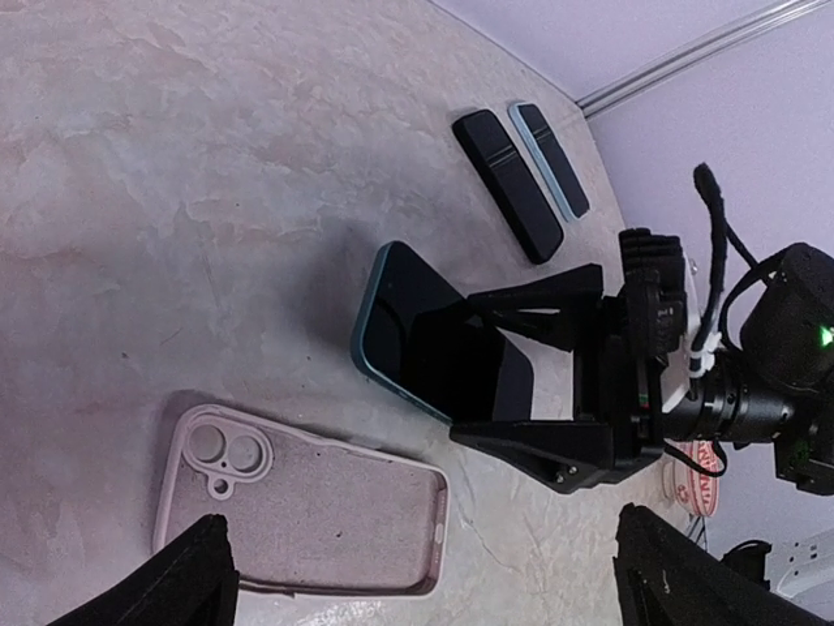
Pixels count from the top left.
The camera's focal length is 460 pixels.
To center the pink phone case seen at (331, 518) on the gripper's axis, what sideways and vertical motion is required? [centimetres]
left by 4.2 cm / down by 9.0 cm
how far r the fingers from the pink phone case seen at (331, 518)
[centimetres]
12.6 cm
